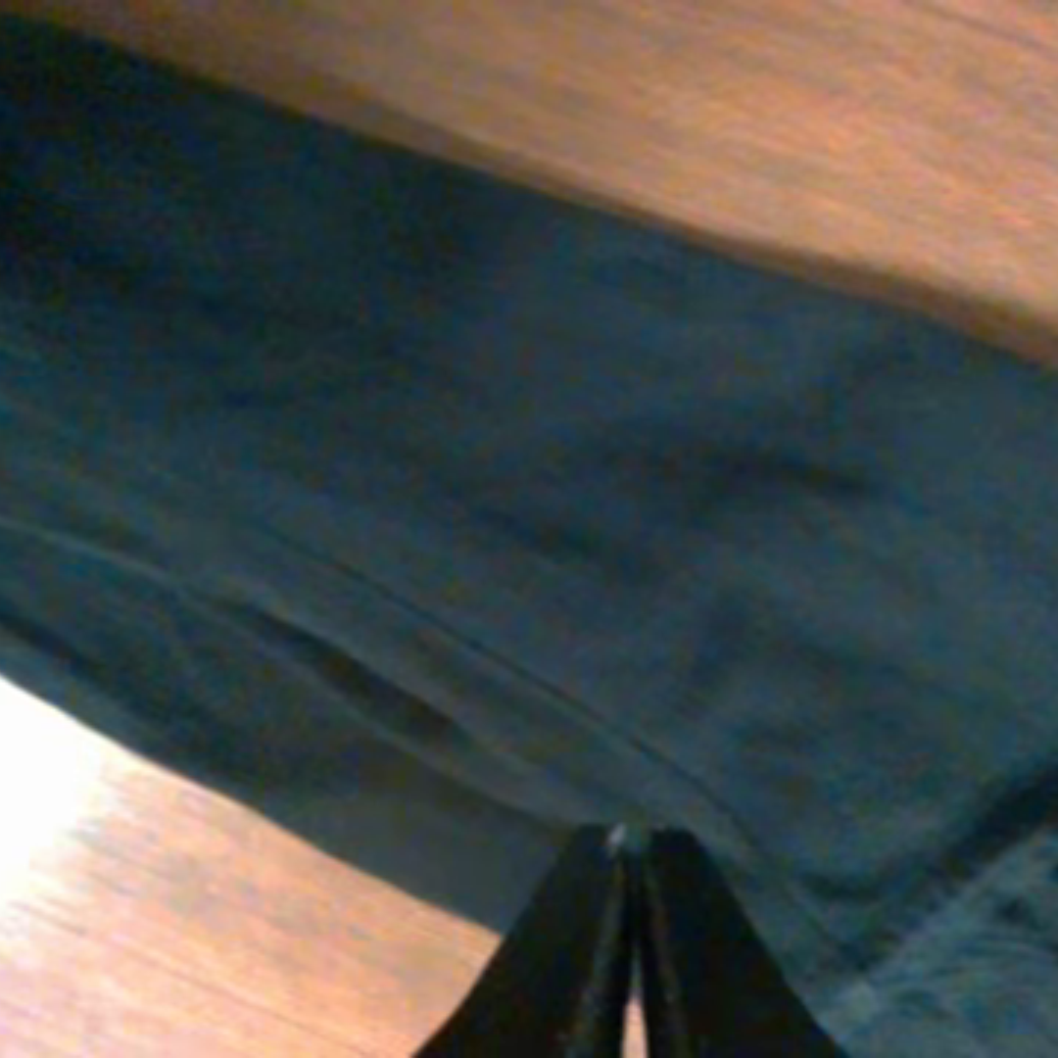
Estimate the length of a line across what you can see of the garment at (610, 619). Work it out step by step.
True size ≈ 14.0 cm
Edge pixels: (504, 921), (736, 264)
Apparent size = sqrt((736 - 504)^2 + (921 - 264)^2) = 697 px
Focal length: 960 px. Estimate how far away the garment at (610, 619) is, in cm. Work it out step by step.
Depth = focal length * true size / apparent size = 960 * 14.0 / 697 = 19.3 cm
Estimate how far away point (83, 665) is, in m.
0.199
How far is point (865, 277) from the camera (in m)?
0.176
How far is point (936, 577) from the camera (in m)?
0.173
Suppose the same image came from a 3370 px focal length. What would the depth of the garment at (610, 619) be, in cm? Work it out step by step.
Depth = focal length * true size / apparent size = 3370 * 14.0 / 697 = 67.7 cm
